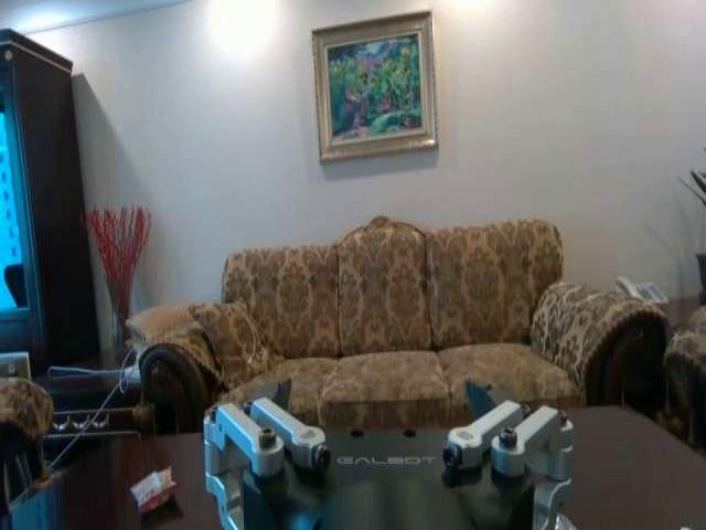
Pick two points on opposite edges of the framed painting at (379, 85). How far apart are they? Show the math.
Actual span ≈ 77.0 cm
Edges: (317, 90), (435, 82)
Span in pixels = √((435 - 317)² + (90 - 82)²) = 118 px
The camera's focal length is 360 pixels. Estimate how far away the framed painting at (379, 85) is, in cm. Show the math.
Distance from the camera = focal length · actual span / span in pixels = 360 · 77.0 / 118 = 234.9 cm
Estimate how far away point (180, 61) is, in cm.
251.6
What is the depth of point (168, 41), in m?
2.523
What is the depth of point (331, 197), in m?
2.424
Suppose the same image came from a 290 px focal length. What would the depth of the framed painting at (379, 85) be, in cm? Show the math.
Distance from the camera = focal length · actual span / span in pixels = 290 · 77.0 / 118 = 189.2 cm
